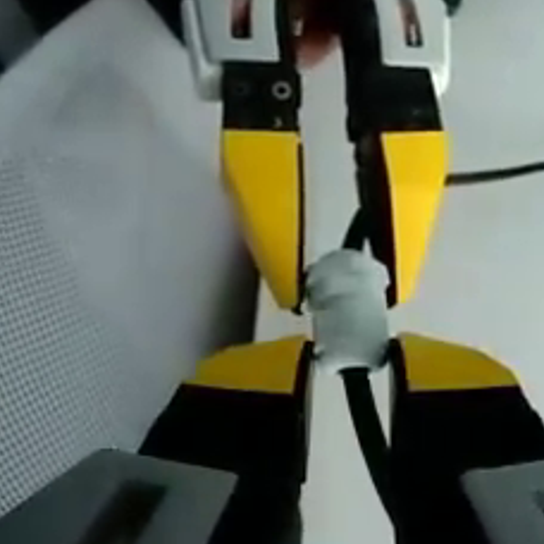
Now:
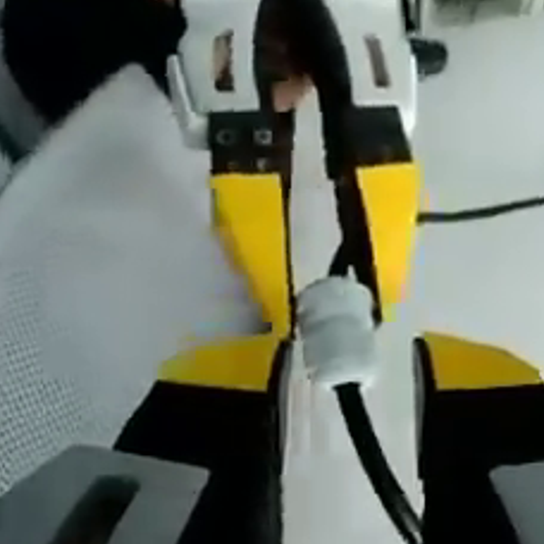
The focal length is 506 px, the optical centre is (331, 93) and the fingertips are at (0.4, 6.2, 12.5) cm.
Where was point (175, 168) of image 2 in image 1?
[166, 96]
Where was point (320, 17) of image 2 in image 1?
out of view
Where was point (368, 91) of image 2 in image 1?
[398, 50]
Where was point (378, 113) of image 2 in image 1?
[407, 74]
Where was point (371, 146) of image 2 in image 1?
[398, 110]
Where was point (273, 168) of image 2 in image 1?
[290, 125]
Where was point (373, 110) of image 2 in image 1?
[402, 71]
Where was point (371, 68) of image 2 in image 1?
[401, 25]
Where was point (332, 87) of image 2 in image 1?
[359, 43]
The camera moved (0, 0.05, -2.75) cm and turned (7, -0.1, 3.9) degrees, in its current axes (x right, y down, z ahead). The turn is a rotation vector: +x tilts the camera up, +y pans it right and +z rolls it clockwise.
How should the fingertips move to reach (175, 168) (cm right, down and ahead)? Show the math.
Same point in image 1: (166, 96)
Lens distortion: small
With the camera's turn undone = (166, 96) rotated by (-7, 0.1, -3.9) degrees = (168, 169)
Shift in x = 168 - 175 = -7 px, too small to triangulate
Depth by eye ~ 35.1 cm
Right of the camera ~ -11.3 cm
Down from the camera ~ 5.4 cm
From the fingertips = (right, down, depth) - fingertips = (-11.3, 5.4, 35.1) - (0.4, 6.2, 12.5) = (-11.7, -0.8, 22.6) cm
If I closed now, would that point be between the fingertips? no
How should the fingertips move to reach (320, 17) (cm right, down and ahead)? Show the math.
Same point in image 1: out of view, so can't triangulate
Depth by eye ~ 17.4 cm
Right of the camera = (x - centre x) * depth / focal length = (320 - 331) * 17.4 / 506 = -0.4 cm
Down from the camera = (y - centre y) * depth / focal length = (17 - 93) * 17.4 / 506 = -2.6 cm
From the fingertips = (right, down, depth) - fingertips = (-0.4, -2.6, 17.4) - (0.4, 6.2, 12.5) = (-0.8, -8.8, 4.9) cm
If I closed now, would that point be between the fingertips? no
